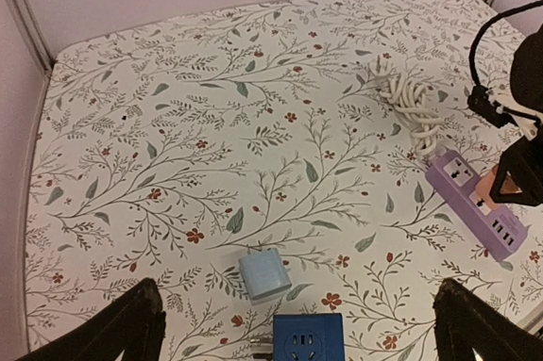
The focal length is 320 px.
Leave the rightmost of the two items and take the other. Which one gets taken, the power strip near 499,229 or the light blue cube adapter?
the light blue cube adapter
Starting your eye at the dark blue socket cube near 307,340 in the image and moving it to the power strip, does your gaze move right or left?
right
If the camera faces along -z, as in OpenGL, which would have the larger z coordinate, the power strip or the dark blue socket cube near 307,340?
the dark blue socket cube
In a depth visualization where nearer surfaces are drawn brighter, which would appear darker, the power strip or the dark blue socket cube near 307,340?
the power strip
